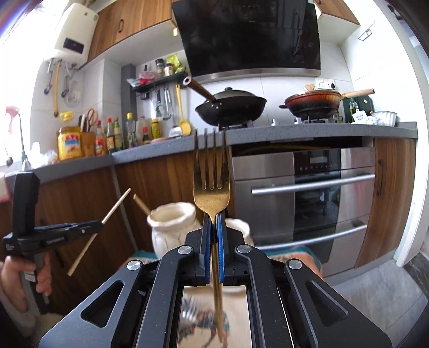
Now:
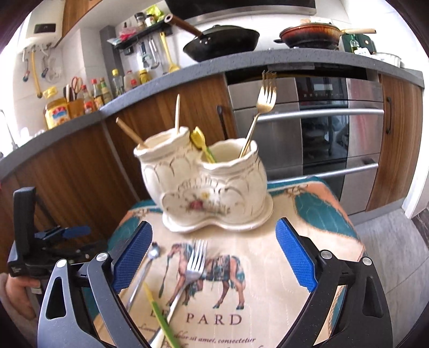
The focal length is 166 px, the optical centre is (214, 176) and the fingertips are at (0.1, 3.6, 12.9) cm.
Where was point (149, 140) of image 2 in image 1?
[160, 210]
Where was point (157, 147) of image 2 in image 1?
[169, 223]
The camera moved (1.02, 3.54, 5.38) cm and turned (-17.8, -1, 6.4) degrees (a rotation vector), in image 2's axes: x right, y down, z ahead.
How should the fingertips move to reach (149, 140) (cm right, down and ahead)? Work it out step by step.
In image 1: (160, 210)
Lens distortion: too large to triangulate
Estimated depth ~ 24.0 cm
Right of the camera ~ -10.2 cm
Down from the camera ~ -5.7 cm
From the fingertips = (right, down, depth) - fingertips = (-10.2, -5.7, 24.0) - (0.1, 3.6, 12.9) = (-10.3, -9.3, 11.1) cm
Between the fingers? no
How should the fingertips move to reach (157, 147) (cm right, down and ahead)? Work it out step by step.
In image 1: (169, 223)
Lens distortion: too large to triangulate
Estimated depth ~ 18.1 cm
Right of the camera ~ -6.6 cm
Down from the camera ~ -3.5 cm
From the fingertips = (right, down, depth) - fingertips = (-6.6, -3.5, 18.1) - (0.1, 3.6, 12.9) = (-6.7, -7.1, 5.2) cm
Between the fingers? no
